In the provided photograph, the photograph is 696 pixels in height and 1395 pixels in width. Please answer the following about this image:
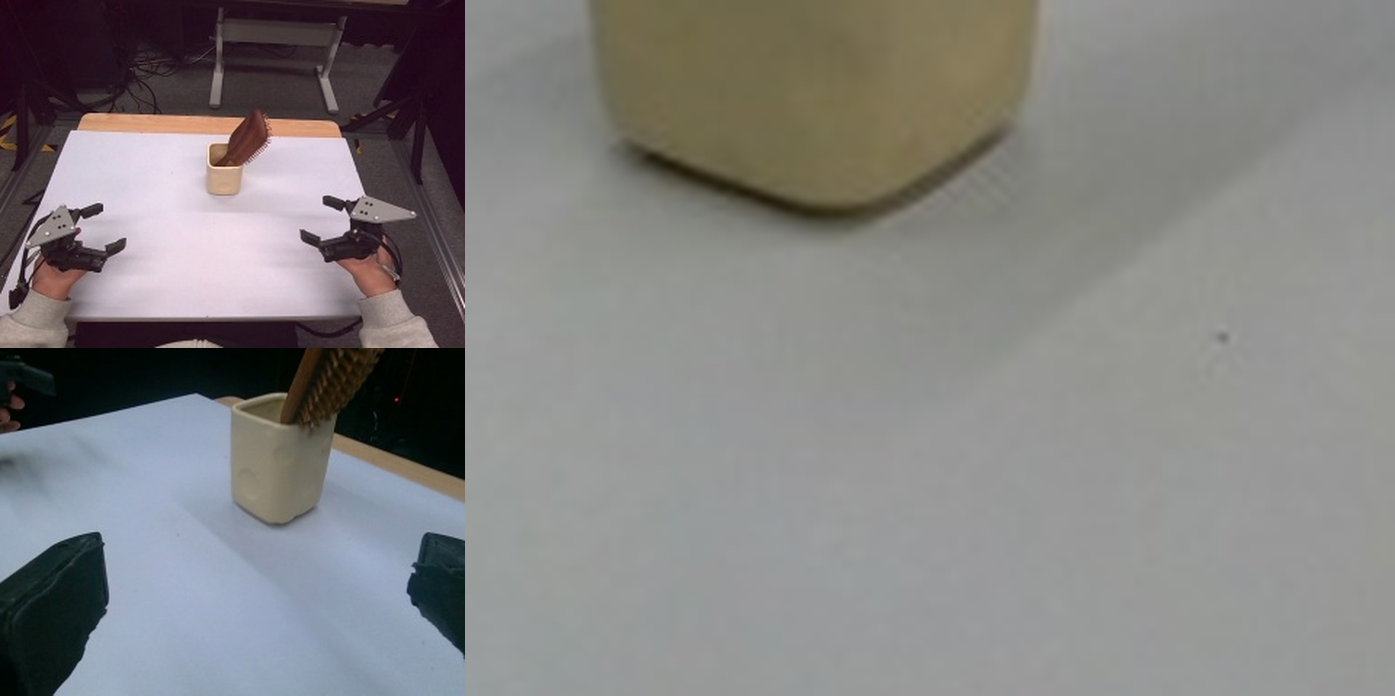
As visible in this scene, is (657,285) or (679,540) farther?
(657,285)

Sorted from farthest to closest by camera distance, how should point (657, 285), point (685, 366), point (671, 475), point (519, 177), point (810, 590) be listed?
1. point (519, 177)
2. point (657, 285)
3. point (685, 366)
4. point (671, 475)
5. point (810, 590)

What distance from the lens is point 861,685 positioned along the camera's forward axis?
0.226 meters

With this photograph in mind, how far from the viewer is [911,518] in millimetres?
259

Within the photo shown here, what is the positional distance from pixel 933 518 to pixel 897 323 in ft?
0.201

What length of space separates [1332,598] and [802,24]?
5.96 inches

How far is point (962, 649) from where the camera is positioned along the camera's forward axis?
0.233 metres

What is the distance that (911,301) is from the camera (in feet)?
1.044

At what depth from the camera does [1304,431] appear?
0.940 ft

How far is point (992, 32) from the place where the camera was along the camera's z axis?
34.9 cm

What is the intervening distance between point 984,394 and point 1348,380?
6.8cm

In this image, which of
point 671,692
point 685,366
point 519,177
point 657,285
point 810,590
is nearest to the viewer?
point 671,692

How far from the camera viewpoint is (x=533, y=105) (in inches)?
15.47

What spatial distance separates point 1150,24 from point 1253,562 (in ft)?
0.742

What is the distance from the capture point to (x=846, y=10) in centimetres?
31.3

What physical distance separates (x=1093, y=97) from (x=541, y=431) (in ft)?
0.608

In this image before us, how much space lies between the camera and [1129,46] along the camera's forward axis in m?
0.432

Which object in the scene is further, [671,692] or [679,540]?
[679,540]

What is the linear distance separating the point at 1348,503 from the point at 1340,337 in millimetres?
54

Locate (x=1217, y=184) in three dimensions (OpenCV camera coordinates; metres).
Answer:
(0.064, -0.036, 0.366)

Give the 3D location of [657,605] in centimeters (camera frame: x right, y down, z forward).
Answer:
(-4.2, 4.0, 23.8)

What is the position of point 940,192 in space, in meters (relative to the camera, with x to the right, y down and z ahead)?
(0.002, -0.034, 0.358)
